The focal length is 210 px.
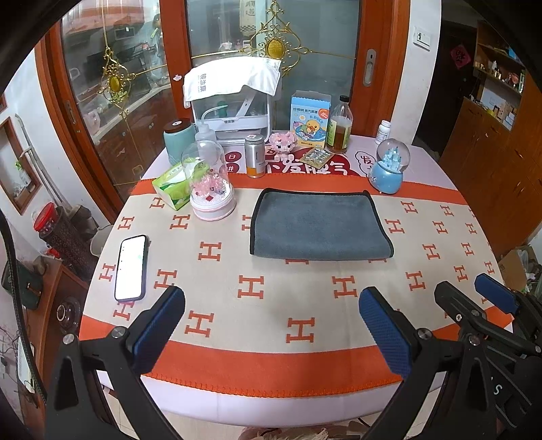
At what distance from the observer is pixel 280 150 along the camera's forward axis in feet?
1.915

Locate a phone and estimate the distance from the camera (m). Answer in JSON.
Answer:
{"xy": [131, 267], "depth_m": 0.374}

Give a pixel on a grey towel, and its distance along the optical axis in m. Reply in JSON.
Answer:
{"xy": [318, 226], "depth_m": 0.438}

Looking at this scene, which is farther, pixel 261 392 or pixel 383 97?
pixel 383 97

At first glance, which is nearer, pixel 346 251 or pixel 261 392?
pixel 261 392

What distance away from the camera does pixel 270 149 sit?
65.5 cm

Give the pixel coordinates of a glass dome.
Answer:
[210,182]

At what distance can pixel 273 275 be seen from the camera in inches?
15.02

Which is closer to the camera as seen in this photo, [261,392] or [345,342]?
[261,392]

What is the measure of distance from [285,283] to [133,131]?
1003 millimetres

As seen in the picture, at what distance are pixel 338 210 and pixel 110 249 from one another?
57.5cm

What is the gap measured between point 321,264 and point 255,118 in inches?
18.68

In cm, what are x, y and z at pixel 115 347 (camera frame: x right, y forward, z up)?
(-6.0, 5.5, -4.6)

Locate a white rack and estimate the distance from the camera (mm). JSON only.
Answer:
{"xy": [234, 101], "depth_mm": 553}

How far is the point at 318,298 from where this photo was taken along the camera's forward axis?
1.152 feet

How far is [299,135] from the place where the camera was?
2.103ft

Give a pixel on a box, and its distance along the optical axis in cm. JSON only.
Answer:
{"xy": [310, 120], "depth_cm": 58.8}

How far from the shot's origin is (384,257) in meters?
0.382

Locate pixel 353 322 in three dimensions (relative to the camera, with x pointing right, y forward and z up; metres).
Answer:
(0.146, 0.320, -0.163)

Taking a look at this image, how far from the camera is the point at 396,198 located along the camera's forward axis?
51.2cm

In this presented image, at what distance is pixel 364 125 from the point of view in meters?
0.736
